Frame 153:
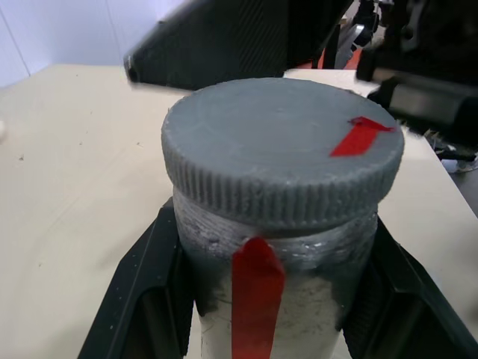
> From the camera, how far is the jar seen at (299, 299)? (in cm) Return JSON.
{"value_cm": 5.9}
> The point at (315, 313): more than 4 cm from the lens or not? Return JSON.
{"value": true}
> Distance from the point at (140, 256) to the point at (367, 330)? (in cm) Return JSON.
{"value_cm": 5.2}
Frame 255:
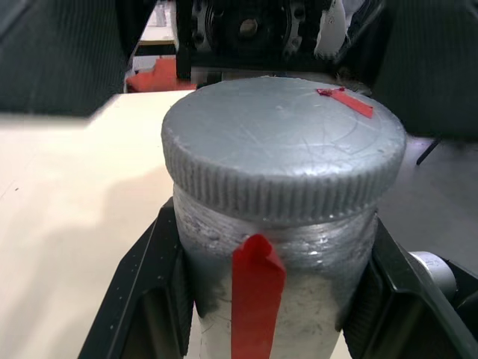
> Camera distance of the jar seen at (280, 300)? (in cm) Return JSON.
{"value_cm": 5.8}
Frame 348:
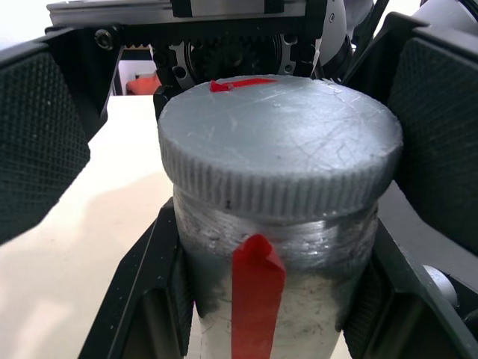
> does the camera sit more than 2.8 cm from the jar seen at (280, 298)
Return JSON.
{"value": true}
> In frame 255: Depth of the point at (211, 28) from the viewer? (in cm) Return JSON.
{"value_cm": 10.4}
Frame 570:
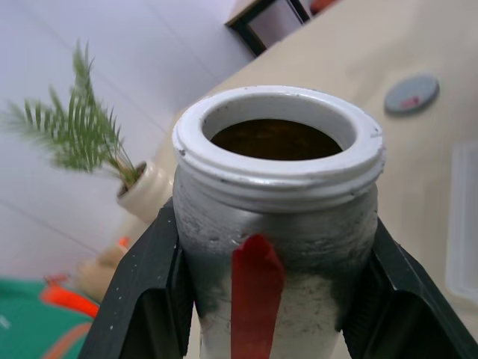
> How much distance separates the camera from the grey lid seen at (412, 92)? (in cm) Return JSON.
{"value_cm": 32.9}
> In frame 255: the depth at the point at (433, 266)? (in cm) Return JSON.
{"value_cm": 31.0}
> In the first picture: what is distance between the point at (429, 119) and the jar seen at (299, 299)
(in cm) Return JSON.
{"value_cm": 6.3}
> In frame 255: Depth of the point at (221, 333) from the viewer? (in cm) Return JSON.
{"value_cm": 7.0}
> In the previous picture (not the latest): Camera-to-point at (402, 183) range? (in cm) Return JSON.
{"value_cm": 6.4}
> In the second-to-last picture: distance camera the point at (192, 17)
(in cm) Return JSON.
{"value_cm": 8.7}
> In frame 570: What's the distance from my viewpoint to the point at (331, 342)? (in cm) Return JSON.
{"value_cm": 7.4}
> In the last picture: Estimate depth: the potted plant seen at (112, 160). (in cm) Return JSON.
{"value_cm": 47.7}
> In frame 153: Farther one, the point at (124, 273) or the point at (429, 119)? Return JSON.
{"value": "point at (429, 119)"}
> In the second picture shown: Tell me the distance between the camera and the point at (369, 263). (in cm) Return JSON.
{"value_cm": 6.3}
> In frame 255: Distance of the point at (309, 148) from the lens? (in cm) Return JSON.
{"value_cm": 5.4}
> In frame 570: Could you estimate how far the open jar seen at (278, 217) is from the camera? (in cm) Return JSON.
{"value_cm": 5.3}
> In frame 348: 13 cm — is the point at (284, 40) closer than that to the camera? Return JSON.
{"value": true}
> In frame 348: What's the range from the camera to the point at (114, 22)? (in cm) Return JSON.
{"value_cm": 8.2}
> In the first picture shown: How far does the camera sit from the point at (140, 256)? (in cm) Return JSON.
{"value_cm": 6.3}
